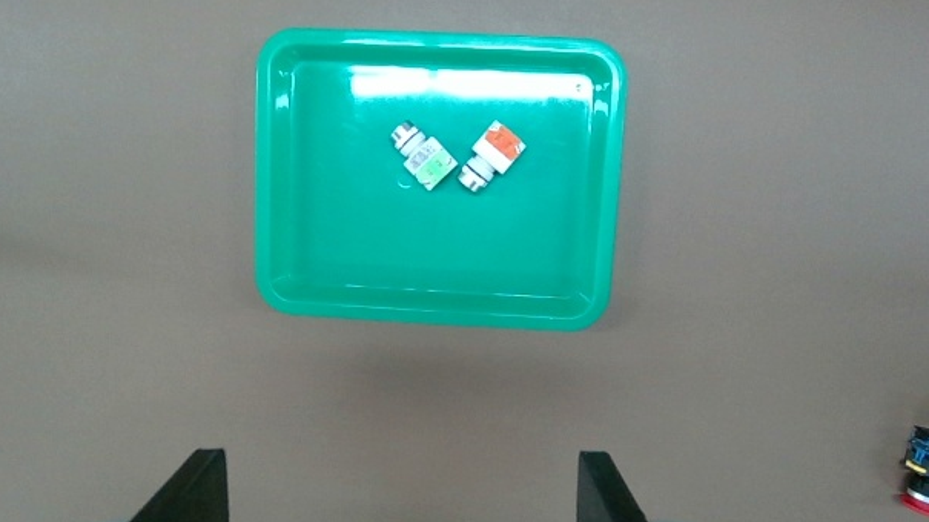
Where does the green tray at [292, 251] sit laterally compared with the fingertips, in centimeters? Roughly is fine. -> left by 14
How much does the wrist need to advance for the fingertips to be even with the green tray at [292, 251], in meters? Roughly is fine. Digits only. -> 0.42
